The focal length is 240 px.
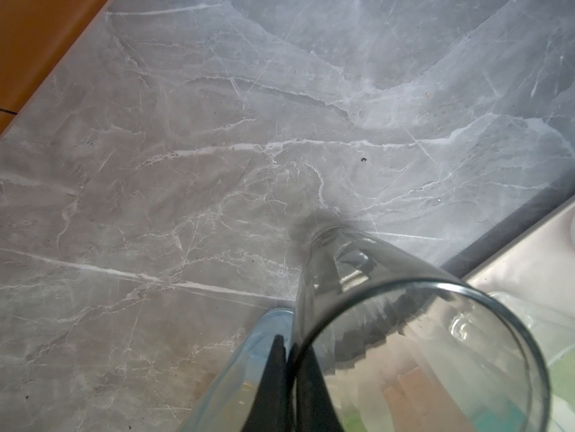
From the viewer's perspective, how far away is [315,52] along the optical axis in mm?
207

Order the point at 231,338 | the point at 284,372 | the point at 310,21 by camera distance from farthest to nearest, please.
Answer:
1. the point at 231,338
2. the point at 310,21
3. the point at 284,372

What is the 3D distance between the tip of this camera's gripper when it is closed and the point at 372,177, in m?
0.16

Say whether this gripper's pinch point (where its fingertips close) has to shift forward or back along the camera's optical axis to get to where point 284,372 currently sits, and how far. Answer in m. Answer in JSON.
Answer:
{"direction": "back", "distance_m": 0.021}

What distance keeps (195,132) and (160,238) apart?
10.3cm

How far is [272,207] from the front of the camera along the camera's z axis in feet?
0.73

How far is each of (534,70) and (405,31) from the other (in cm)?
10.3

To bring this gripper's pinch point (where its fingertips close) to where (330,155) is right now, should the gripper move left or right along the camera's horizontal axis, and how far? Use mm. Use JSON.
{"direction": "right", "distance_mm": 37}

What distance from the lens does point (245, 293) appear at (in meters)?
0.23

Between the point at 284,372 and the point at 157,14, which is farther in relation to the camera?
the point at 157,14

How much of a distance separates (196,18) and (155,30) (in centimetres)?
4.2

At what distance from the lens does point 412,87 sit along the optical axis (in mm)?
198

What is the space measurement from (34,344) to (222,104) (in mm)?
318

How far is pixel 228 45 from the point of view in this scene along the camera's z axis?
218 millimetres

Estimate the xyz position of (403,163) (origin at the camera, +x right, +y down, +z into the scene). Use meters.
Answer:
(0.099, -0.042, 0.203)

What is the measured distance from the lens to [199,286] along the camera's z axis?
239 mm

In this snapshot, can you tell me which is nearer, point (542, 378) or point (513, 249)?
point (542, 378)

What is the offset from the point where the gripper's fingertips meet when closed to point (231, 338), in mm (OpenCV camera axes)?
(-56, 62, 143)

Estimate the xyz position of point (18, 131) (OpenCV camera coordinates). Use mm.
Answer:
(-281, -82, 255)

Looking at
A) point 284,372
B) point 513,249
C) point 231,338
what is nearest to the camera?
point 284,372

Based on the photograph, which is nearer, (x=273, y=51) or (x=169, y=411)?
(x=273, y=51)

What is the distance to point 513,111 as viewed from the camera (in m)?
0.19

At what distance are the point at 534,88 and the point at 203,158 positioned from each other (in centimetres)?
28.2

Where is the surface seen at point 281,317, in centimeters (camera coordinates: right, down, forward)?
(-0.6, 8.8, 22.8)

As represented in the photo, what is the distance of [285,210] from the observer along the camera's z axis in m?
0.22

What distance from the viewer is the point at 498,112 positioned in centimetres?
19.0

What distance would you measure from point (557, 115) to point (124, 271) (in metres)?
0.40
